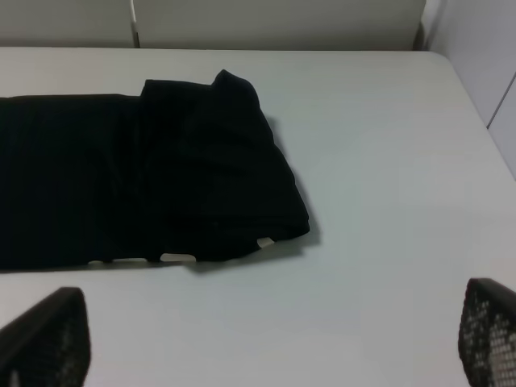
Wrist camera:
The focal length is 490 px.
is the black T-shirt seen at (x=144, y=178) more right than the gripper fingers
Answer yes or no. no
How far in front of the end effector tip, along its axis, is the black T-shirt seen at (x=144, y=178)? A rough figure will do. 35 centimeters
